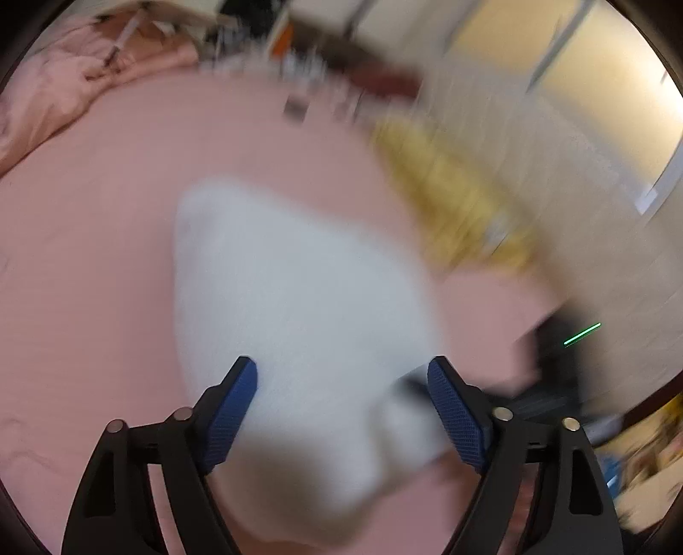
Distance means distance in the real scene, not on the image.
Prompt: From point (393, 501), how far is point (249, 187)?
Response: 38.0 centimeters

Prompt: Estimate depth: point (186, 162).
Response: 29.7 centimeters

Prompt: Depth of point (550, 160) from the viewer?
Response: 53.2 centimeters

Prompt: From this vantage point, how far off is point (393, 501)?
Response: 15.8 centimeters

